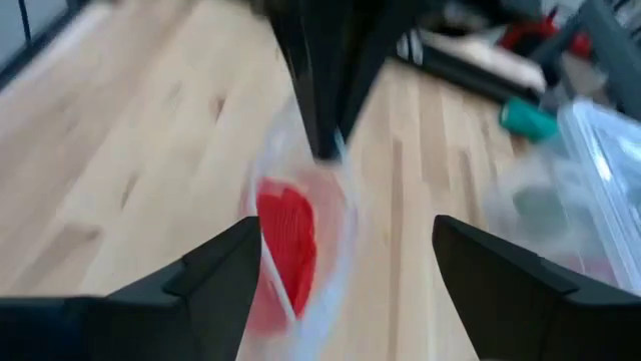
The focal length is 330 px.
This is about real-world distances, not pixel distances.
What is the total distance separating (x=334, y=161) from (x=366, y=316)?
0.706ft

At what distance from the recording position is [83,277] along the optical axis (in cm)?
24.9

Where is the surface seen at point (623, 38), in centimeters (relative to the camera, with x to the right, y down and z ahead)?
(121.7, -55.8, 128.2)

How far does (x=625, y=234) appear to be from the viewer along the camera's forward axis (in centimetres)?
24.9

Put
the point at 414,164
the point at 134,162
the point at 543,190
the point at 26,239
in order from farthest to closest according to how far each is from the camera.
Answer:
1. the point at 414,164
2. the point at 543,190
3. the point at 134,162
4. the point at 26,239

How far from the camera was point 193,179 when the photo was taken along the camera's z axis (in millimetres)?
319

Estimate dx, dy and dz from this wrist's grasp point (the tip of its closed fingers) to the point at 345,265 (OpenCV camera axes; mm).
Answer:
(15, 69, 215)

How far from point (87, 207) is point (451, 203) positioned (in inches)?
15.59

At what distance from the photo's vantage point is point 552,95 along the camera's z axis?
0.598 meters

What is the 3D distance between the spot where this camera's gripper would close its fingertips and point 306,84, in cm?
6.2

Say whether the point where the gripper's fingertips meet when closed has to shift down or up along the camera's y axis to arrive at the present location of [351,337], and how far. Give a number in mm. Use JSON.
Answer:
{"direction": "down", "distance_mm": 123}

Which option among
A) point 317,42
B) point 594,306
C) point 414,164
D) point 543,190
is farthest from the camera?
point 414,164

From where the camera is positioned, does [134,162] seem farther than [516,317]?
Yes

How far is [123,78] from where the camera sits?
0.350 m

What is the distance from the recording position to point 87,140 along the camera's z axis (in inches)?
11.93

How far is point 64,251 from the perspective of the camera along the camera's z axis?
0.830 feet

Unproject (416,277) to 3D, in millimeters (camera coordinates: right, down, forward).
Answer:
(103, 105, 344)

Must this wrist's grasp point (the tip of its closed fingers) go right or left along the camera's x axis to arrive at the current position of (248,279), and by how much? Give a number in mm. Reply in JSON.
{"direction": "left", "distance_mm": 30}

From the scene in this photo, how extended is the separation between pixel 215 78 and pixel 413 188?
0.915ft

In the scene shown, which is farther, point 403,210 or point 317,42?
point 403,210

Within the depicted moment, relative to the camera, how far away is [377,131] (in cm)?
43.8

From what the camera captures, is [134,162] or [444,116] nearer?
[134,162]

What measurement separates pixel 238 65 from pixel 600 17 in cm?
174.5

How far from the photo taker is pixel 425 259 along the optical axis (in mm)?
359

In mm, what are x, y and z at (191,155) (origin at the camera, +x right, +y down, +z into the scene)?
(-131, -23, 331)

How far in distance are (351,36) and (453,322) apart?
314 millimetres

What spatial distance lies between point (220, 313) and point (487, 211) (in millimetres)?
436
